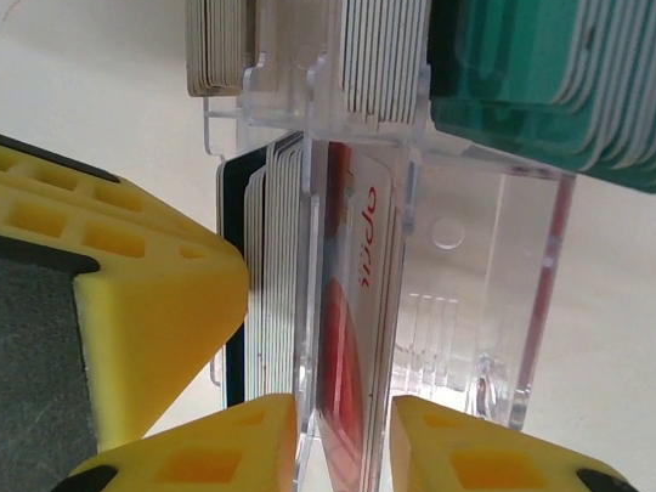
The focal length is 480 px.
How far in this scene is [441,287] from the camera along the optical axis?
0.574 feet

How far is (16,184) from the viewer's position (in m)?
0.086

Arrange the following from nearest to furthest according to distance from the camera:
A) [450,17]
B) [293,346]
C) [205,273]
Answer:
[450,17]
[205,273]
[293,346]

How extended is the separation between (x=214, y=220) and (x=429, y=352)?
101 millimetres

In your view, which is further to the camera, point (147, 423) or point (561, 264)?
point (561, 264)

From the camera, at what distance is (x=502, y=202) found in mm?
161

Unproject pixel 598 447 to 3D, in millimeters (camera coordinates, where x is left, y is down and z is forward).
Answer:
(-101, 75, 175)

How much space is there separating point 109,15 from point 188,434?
176mm

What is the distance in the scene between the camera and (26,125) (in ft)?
0.698

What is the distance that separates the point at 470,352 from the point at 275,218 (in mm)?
109

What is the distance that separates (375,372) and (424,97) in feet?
0.178

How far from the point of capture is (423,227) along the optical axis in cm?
17.1

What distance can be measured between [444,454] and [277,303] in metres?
0.053

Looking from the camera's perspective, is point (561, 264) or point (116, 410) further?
point (561, 264)

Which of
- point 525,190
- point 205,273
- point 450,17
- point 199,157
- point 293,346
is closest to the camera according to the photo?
point 450,17

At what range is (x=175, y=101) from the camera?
0.616 ft

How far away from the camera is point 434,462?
66mm

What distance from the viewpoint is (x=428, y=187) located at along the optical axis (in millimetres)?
167

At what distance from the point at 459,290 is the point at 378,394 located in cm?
8.7

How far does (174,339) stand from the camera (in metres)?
0.084

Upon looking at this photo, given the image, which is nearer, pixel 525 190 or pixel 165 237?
pixel 165 237

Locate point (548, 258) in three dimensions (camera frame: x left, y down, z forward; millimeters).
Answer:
(-76, 4, 161)

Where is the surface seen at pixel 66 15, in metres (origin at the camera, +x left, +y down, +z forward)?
(0.105, -0.093, 0.192)
